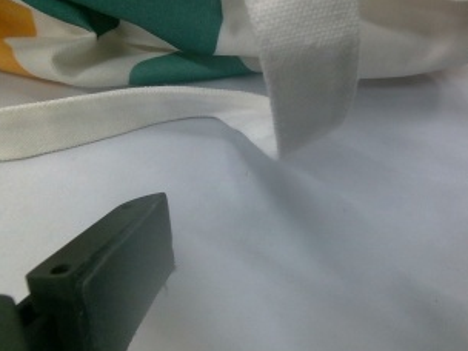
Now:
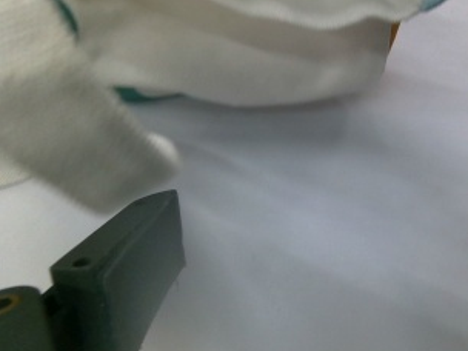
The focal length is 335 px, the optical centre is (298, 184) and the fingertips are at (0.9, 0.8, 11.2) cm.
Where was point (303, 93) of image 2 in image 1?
[412, 66]
